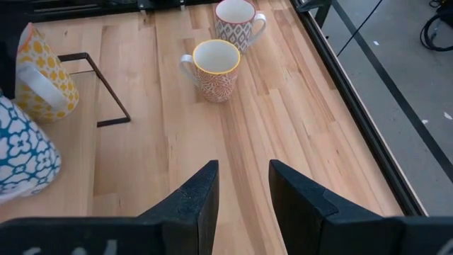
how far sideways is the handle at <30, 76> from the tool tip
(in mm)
194 millimetres to the left, roughly.

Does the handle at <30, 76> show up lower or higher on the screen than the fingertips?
In the photo, the handle at <30, 76> appears higher than the fingertips.

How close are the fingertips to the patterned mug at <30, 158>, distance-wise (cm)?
Around 20.8 centimetres, I'd say.

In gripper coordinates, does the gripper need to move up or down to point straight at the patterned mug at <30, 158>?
It's down.

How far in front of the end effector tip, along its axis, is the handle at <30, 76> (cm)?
I'd say 12.4 centimetres.

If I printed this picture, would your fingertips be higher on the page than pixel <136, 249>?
Yes.

